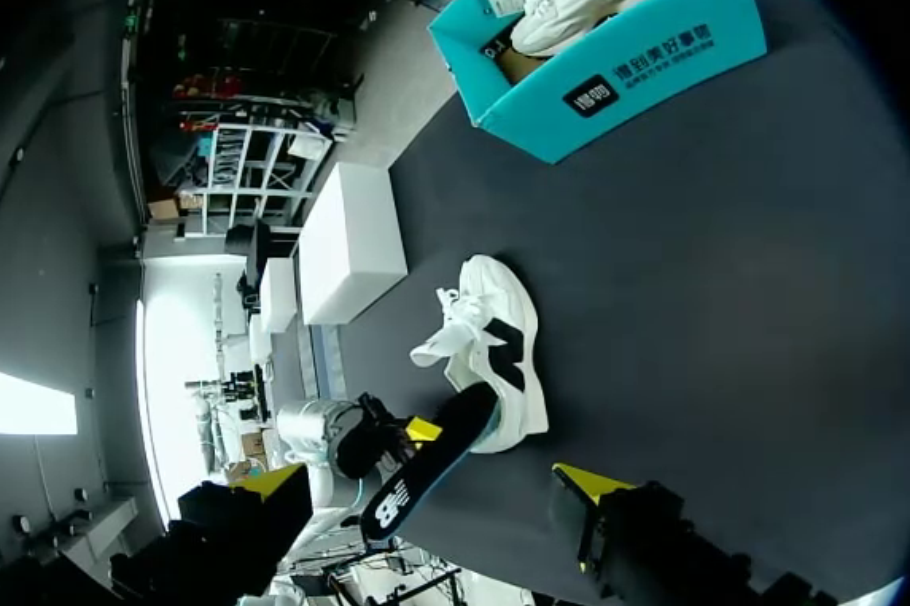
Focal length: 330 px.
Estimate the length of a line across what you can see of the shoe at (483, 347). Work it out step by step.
Real size ≈ 25.8 cm
Edge pixels: (446, 289), (538, 432)
Size in pixels = √((538 − 446)² + (432 − 289)²) = 170 px
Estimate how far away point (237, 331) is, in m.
4.090
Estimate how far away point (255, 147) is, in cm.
314.9
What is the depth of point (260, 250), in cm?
328.0
